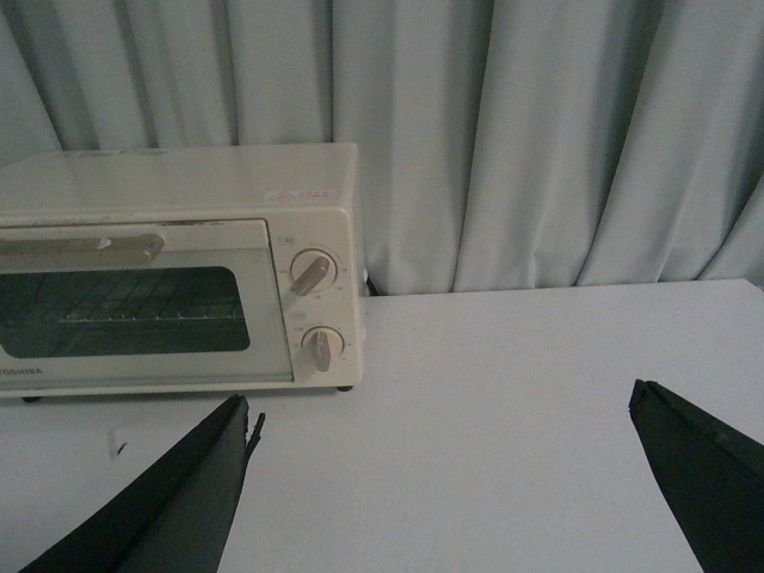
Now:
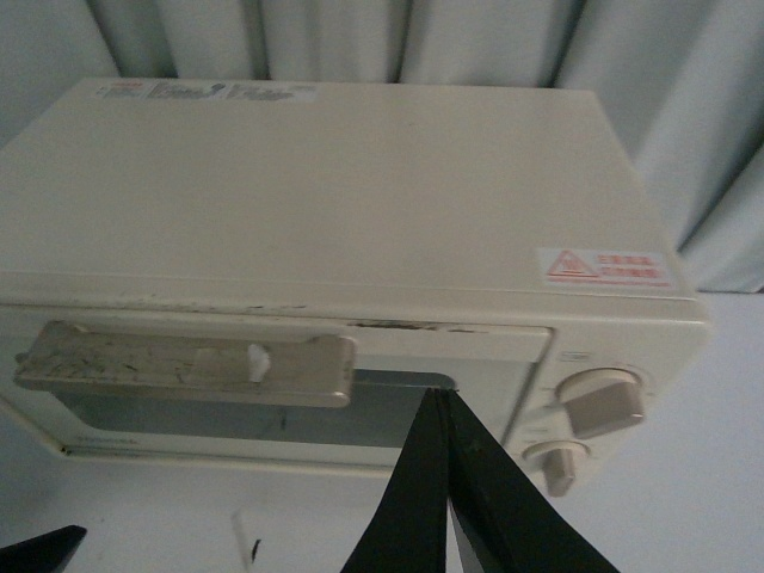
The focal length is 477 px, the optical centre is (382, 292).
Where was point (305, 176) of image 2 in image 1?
[159, 179]
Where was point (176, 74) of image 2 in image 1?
[99, 148]
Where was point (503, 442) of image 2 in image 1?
[285, 335]
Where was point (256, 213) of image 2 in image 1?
[123, 192]
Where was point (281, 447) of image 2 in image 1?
[143, 363]
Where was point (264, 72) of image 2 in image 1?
[155, 145]
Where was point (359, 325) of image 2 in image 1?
[163, 225]
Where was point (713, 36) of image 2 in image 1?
[401, 105]
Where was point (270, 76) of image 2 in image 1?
[158, 146]
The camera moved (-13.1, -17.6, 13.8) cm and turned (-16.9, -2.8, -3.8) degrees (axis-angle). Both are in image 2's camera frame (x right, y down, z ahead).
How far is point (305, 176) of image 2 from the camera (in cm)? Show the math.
Match in image 1: (159, 179)
Lens distortion: small
Without the rotation = (159, 179) rotated by (16.9, 2.8, 3.8) degrees = (174, 3)
Shift in y = 3 - 176 = -173 px
Pixels from centre = 3 - 292 = -289 px
Depth = (focal length * move down - pixels from centre * move ahead) / shift = (477 * (-17.6) - (-289) * 13.8) / (-173) = (-8395.2 - (-3988.2)) / (-173) = -4407 / (-173) = 25.5 cm
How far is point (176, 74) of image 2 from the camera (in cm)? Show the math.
Match in image 1: (99, 148)
Lens distortion: small
Without the rotation = (99, 148) rotated by (16.9, 2.8, 3.8) degrees = (106, -40)
Shift in y = -40 - 74 = -114 px
Pixels from centre = -40 - 292 = -332 px
Depth = (focal length * move down - pixels from centre * move ahead) / shift = (477 * (-17.6) - (-332) * 13.8) / (-114) = (-8395.2 - (-4581.6)) / (-114) = -3813.6 / (-114) = 33.5 cm
